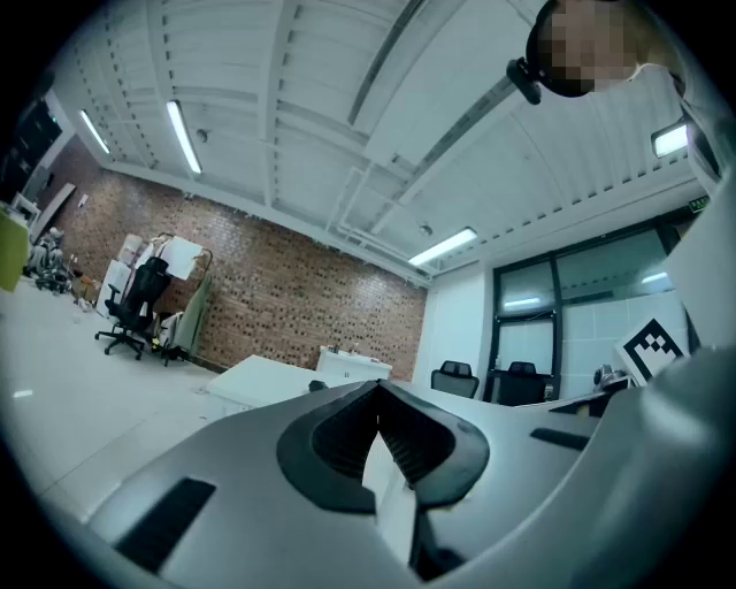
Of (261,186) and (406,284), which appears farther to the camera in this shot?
(406,284)

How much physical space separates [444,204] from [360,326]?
7.100 ft

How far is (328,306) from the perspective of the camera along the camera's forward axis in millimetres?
2630

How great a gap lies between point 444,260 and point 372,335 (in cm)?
197.1

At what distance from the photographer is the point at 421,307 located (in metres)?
3.42

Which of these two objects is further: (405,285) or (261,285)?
(405,285)

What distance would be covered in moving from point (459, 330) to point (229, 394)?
2.76 metres

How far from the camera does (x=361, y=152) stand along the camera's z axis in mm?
1576

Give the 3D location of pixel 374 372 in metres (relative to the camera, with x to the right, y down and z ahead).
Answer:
(-0.013, 1.061, 2.280)

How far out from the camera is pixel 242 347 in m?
1.99

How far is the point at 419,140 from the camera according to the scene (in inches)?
43.77

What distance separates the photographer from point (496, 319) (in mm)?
2280

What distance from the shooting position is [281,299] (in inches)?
92.10

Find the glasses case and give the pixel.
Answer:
(316,385)

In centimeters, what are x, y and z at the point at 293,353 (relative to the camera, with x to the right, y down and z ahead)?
(-116.0, 83.7, 228.4)

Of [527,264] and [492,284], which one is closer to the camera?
[527,264]

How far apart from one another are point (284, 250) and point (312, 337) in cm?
140.2

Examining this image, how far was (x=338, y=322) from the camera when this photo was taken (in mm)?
2655
